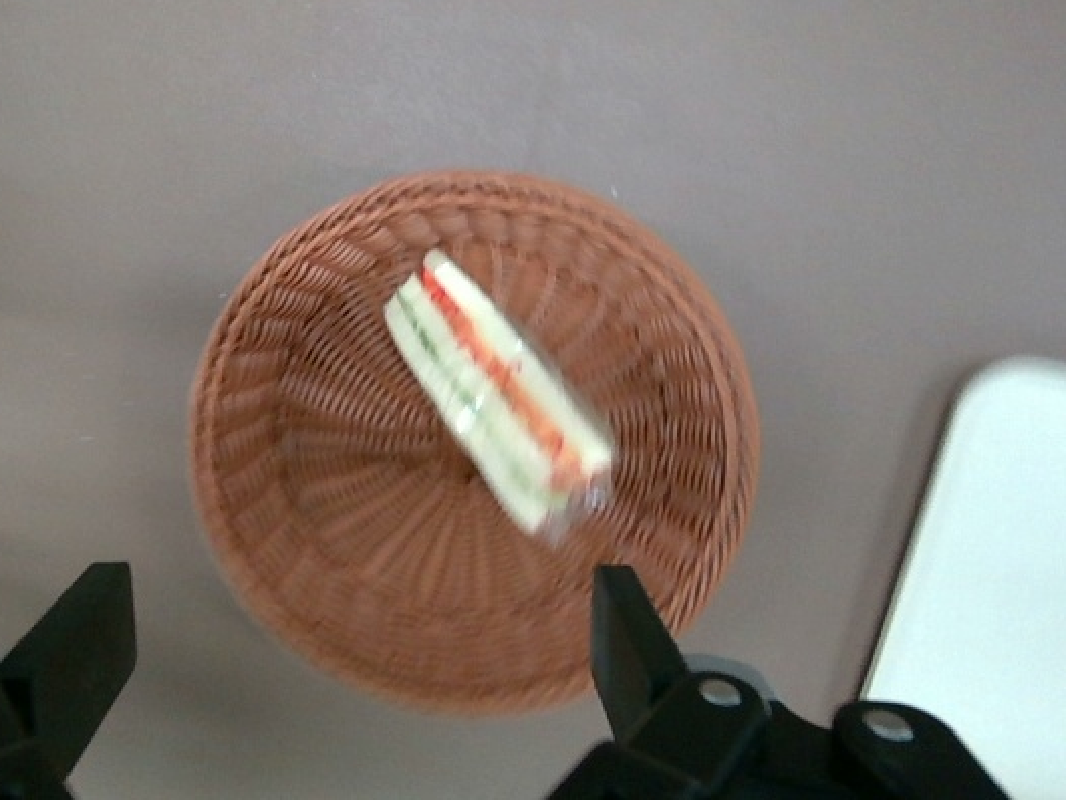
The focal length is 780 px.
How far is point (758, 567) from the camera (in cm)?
45.9
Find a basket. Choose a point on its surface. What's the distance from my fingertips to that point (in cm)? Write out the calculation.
Where the fingertips would meet: pixel (368, 577), depth ≈ 16.3 cm
Basket: pixel (361, 537), depth ≈ 46.3 cm
Forward = object depth − fingertip depth = 46.3 − 16.3 = 30.0 cm
Right of the fingertips ≈ -2.6 cm
Down from the fingertips ≈ 7.2 cm
Total distance = √(forward² + right² + down²) = √(30.0² + (-2.6)² + 7.2²) = 31.0 cm
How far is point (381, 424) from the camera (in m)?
0.449
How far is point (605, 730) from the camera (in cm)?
48.3
